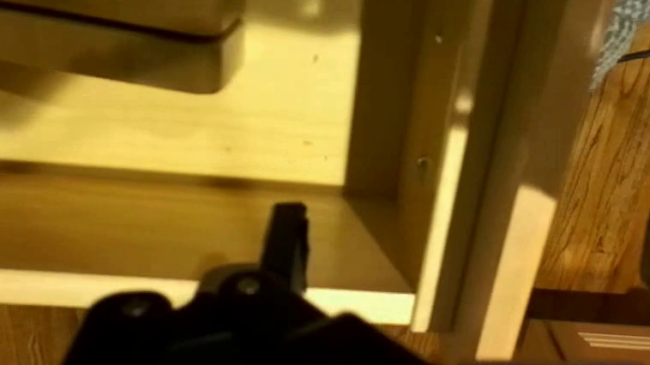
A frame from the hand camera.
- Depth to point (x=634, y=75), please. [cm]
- about 104.7cm
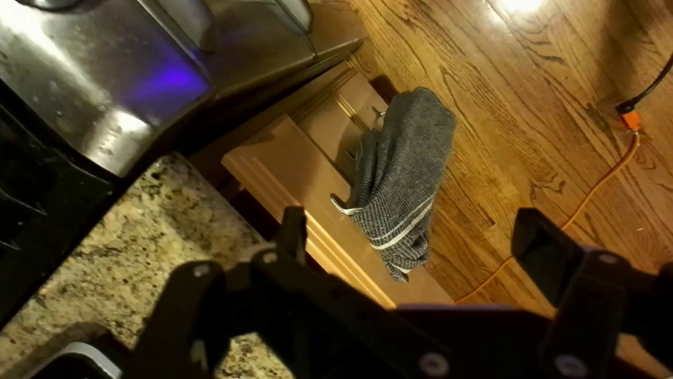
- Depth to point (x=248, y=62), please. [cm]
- about 39.6cm
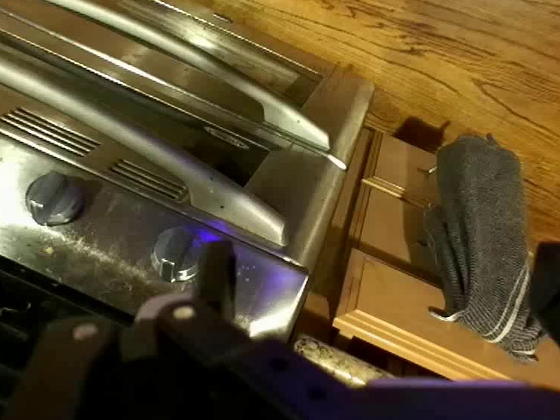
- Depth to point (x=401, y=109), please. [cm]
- about 132.8cm
